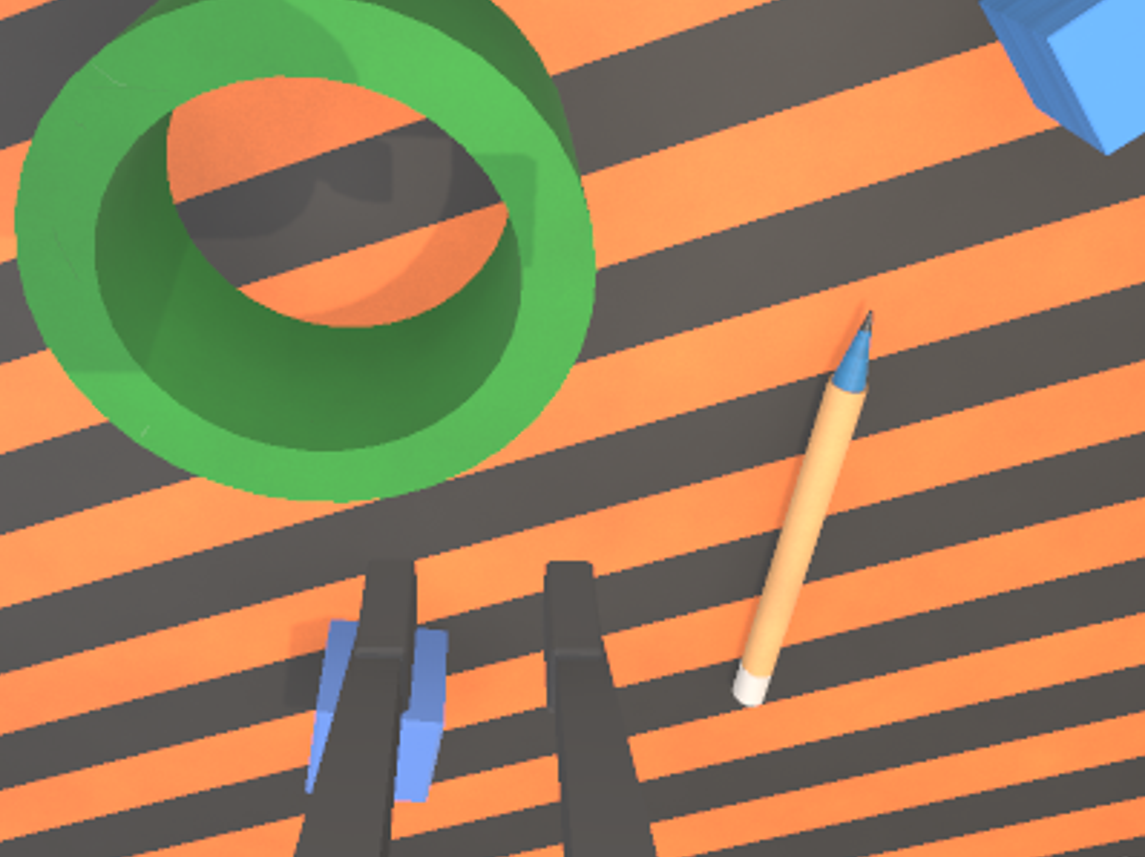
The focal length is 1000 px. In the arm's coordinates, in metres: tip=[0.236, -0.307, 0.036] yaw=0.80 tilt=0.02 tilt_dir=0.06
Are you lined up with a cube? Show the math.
Cube: pixel (1120, 27)
Where the gripper would land: (477, 230)
Error right in the picture ≈ 0.115 m
Error up in the picture ≈ 0.056 m
Picture right, in the arm's axes = (cos(yaw), sin(yaw)) = (cos(0.80), sin(0.80)) = (0.697, 0.717)
Picture up, in the arm's axes = (-sin(yaw), cos(yaw)) = (-0.717, 0.697)
Move = error right * picture right + error up * picture up = 0.115 * (0.697, 0.717) + 0.056 * (-0.717, 0.697) = (0.040, 0.121) m
New position = tip + move = (0.236, -0.307) + (0.040, 0.121) = (0.276, -0.186) m
Length of the move = sqrt(0.040^2 + 0.121^2) = 0.127 m
Lined up (within 0.02 m)? 0.127 >= 0.02, so no
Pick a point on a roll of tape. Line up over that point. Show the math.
Roll of tape: pixel (251, 358)
Where the gripper would land: (477, 230)
Error right in the picture ≈ -0.050 m
Error up in the picture ≈ -0.020 m
Picture right, in the arm's axes = (cos(yaw), sin(yaw)) = (cos(0.80), sin(0.80)) = (0.697, 0.717)
Picture up, in the arm's axes = (-sin(yaw), cos(yaw)) = (-0.717, 0.697)
Move = error right * picture right + error up * picture up = -0.050 * (0.697, 0.717) + (-0.020) * (-0.717, 0.697) = (-0.021, -0.050) m
New position = tip + move = (0.236, -0.307) + (-0.021, -0.050) = (0.215, -0.357) m
Length of the move = sqrt((-0.021)^2 + (-0.050)^2) = 0.054 m
Lined up before the move (within 0.02 m)? 0.054 >= 0.02, so no
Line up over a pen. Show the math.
Pen: pixel (804, 516)
Where the gripper would land: (477, 230)
Error right in the picture ≈ 0.086 m
Error up in the picture ≈ -0.078 m
Picture right, in the arm's axes = (cos(yaw), sin(yaw)) = (cos(0.80), sin(0.80)) = (0.697, 0.717)
Picture up, in the arm's axes = (-sin(yaw), cos(yaw)) = (-0.717, 0.697)
Move = error right * picture right + error up * picture up = 0.086 * (0.697, 0.717) + (-0.078) * (-0.717, 0.697) = (0.116, 0.007) m
New position = tip + move = (0.236, -0.307) + (0.116, 0.007) = (0.352, -0.300) m
Length of the move = sqrt(0.116^2 + 0.007^2) = 0.116 m
Lined up before the move (within 0.02 m)? 0.116 >= 0.02, so no
